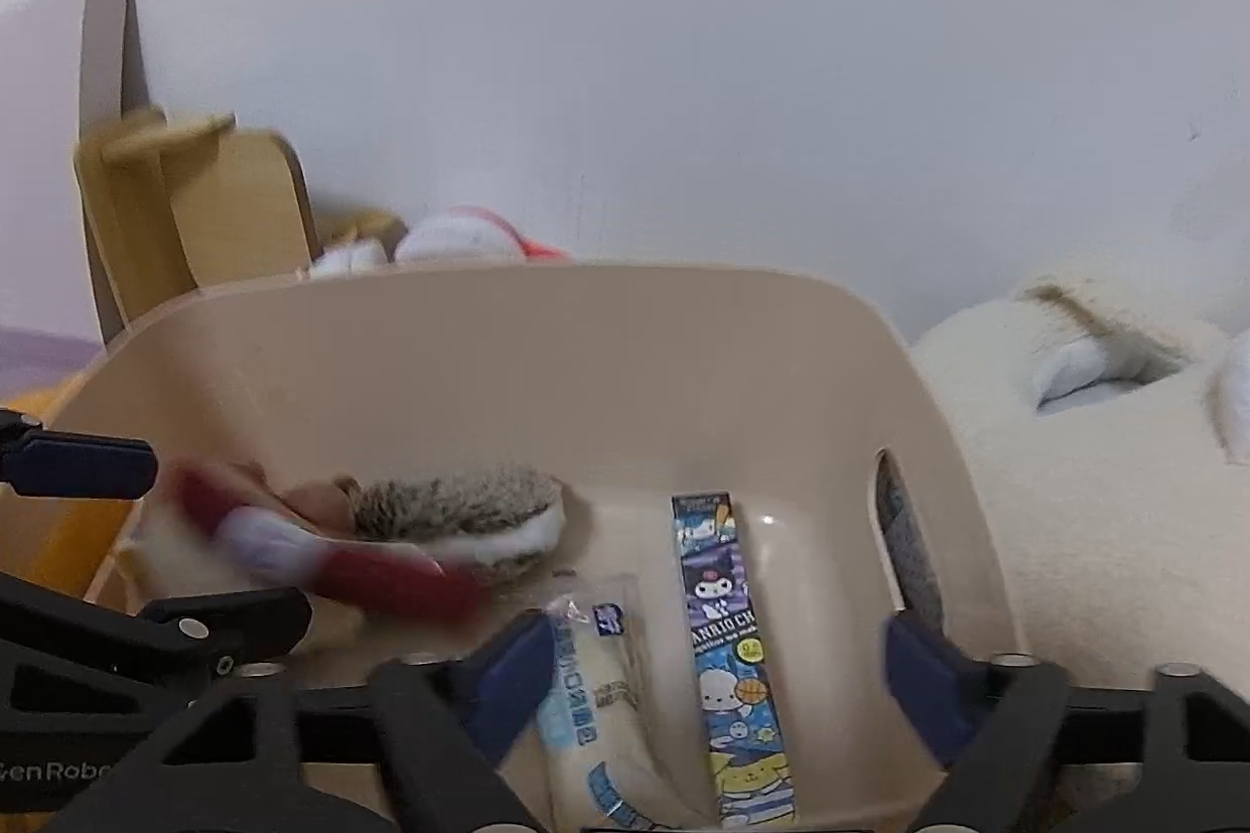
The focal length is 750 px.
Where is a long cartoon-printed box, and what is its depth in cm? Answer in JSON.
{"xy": [733, 652], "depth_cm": 24.8}
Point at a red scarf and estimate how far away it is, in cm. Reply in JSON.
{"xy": [321, 562], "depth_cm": 18.5}
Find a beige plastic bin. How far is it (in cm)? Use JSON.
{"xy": [493, 349], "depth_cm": 27.6}
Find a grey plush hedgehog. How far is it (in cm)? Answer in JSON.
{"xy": [460, 516], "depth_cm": 26.1}
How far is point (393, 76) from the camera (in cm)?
37.0
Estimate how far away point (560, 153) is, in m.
0.387
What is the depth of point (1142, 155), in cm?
32.2
